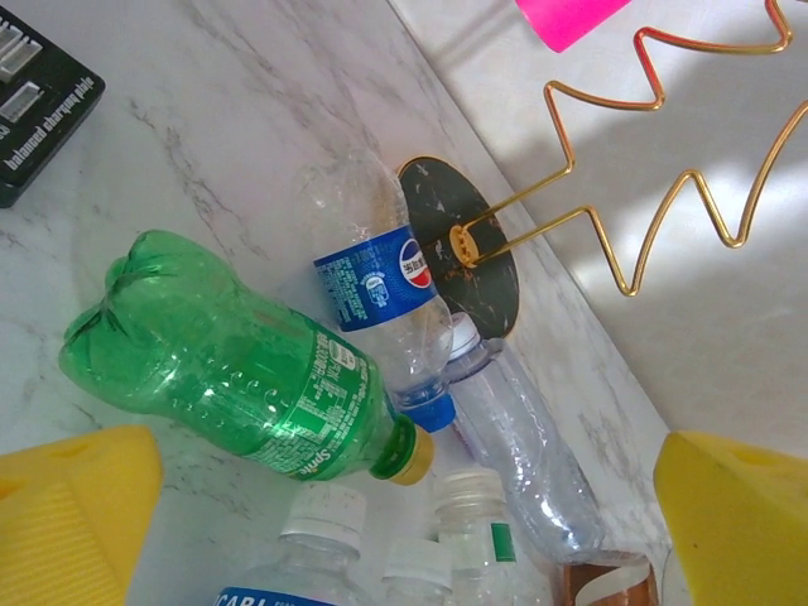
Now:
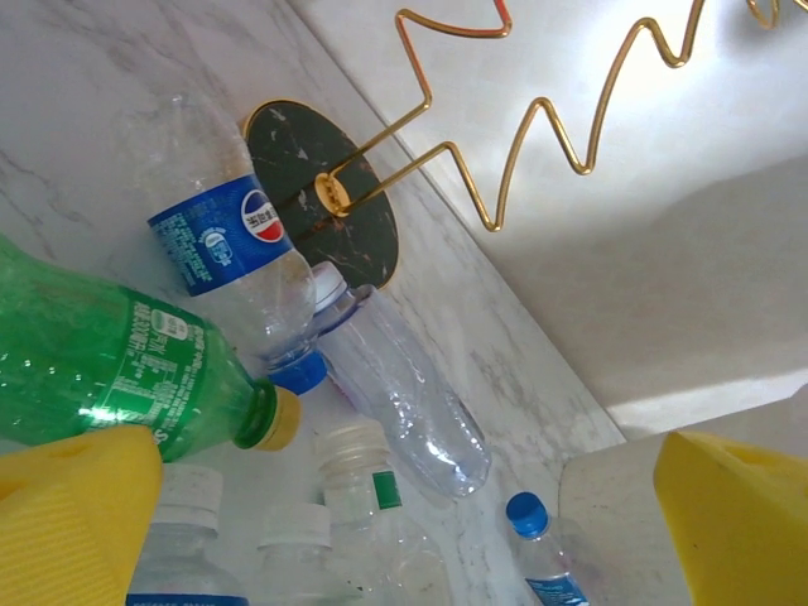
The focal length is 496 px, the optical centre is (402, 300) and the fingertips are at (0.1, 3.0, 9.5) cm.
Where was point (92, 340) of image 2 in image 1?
[285, 361]
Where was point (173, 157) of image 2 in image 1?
[345, 206]
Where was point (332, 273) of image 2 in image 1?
[468, 324]
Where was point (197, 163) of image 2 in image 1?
[365, 213]
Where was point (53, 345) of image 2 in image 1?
[257, 362]
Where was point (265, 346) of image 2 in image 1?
[404, 384]
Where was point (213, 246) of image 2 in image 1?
[373, 289]
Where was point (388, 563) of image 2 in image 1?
out of view
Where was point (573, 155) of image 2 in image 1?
[723, 228]
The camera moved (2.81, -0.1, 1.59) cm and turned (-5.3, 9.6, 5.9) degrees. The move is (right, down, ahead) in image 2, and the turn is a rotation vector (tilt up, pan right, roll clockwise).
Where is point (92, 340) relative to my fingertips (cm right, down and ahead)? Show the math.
Match in image 1: (285, 361)
Lens distortion: small
Without the rotation = (285, 361) rotated by (5.3, -9.6, -5.9) degrees = (199, 333)
Parallax in x = 199 - 92 = 107 px
Pixels from centre = 199 - 402 = -203 px
Depth = (focal length × move right - pixels from centre × move ahead) / parallax = (496 × 2.81 - (-203) × 1.59) / 107 = (1393.76 - (-322.77)) / 107 = 1716.53 / 107 = 16.0 cm
Right of the camera = (x - centre x) × depth / focal length = (92 - 402) × 16.0 / 496 = -10.0 cm
Down from the camera = (y - centre y) × depth / focal length = (340 - 300) × 16.0 / 496 = 1.3 cm
Offset = (right, down, depth) - fingertips = (-10.0, 1.3, 16.0) - (0.1, 3.0, 9.5) = (-10.1, -1.7, 6.5) cm
Would the fingertips close on that exact spot? no
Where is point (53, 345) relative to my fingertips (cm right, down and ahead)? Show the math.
Match in image 1: (257, 362)
Lens distortion: small
Without the rotation = (257, 362) rotated by (5.3, -9.6, -5.9) degrees = (168, 338)
Parallax in x = 168 - 53 = 115 px
Pixels from centre = 168 - 402 = -234 px
Depth = (focal length × move right - pixels from centre × move ahead) / parallax = (496 × 2.81 - (-234) × 1.59) / 115 = (1393.76 - (-372.06)) / 115 = 1765.82 / 115 = 15.4 cm
Right of the camera = (x - centre x) × depth / focal length = (53 - 402) × 15.4 / 496 = -10.8 cm
Down from the camera = (y - centre y) × depth / focal length = (345 - 300) × 15.4 / 496 = 1.4 cm
Offset = (right, down, depth) - fingertips = (-10.8, 1.4, 15.4) - (0.1, 3.0, 9.5) = (-10.9, -1.6, 5.9) cm
Would the fingertips close on that exact spot? no
